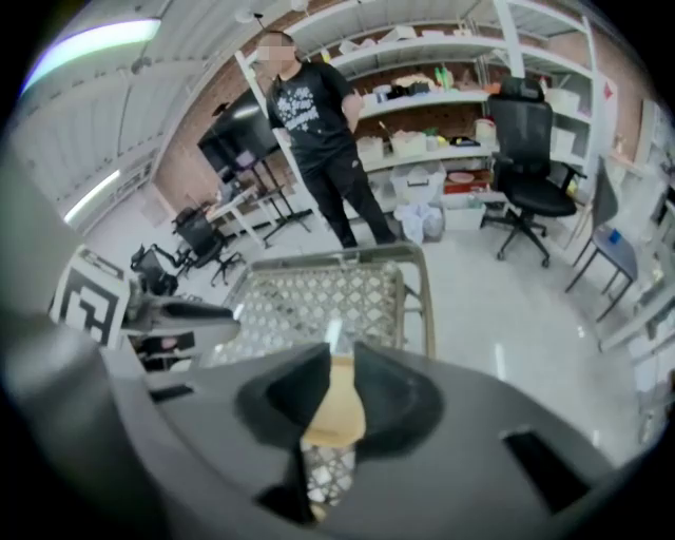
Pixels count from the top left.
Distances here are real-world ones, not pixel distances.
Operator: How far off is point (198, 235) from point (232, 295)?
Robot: 216.0 cm
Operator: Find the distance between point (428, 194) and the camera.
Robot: 105.4 cm
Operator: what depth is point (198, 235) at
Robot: 177.6 cm
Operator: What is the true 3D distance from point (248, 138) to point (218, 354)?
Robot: 193.4 cm
